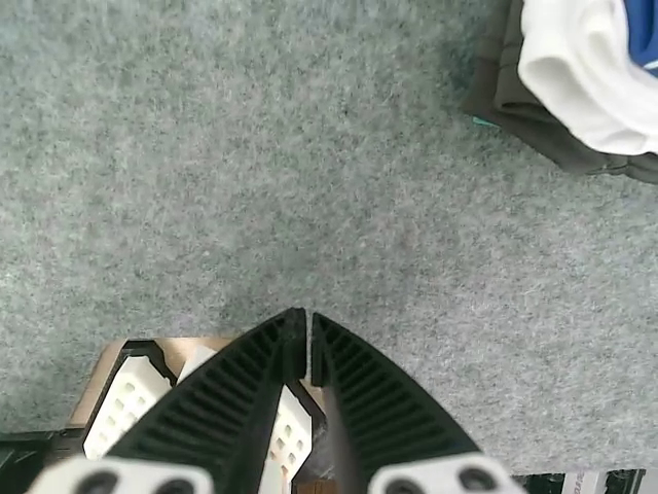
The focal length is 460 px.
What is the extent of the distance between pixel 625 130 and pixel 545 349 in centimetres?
12.7

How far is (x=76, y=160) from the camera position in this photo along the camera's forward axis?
0.636 ft

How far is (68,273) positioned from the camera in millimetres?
211

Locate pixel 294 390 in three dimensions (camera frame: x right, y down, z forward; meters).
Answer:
(-0.023, 0.074, 0.240)

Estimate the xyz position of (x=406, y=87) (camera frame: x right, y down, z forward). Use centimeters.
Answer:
(2.8, -6.5, 18.9)

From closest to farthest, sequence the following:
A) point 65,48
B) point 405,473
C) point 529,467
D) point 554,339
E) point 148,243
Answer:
point 405,473 → point 65,48 → point 148,243 → point 554,339 → point 529,467

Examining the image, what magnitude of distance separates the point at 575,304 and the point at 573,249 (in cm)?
2.9

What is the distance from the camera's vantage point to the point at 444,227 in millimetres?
211

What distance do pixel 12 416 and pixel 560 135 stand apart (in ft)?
0.931

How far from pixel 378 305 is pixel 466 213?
2.33 inches

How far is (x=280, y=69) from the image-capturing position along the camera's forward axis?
0.607 feet

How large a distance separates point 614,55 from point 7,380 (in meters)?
0.287

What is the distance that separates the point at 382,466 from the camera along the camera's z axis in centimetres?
8.0

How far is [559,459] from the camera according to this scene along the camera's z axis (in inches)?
10.32

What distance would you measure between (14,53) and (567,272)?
25.4cm

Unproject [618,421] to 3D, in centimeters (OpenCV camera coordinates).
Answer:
(15.3, 9.5, 25.5)

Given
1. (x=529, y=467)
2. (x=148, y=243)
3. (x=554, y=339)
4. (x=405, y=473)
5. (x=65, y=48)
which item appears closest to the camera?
(x=405, y=473)

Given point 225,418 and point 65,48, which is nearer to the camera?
point 225,418

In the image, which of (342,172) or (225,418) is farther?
(342,172)

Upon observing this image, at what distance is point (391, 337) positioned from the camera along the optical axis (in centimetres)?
23.0

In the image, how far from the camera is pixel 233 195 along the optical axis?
0.661ft

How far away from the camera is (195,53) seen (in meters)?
0.182

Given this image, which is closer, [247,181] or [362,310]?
[247,181]
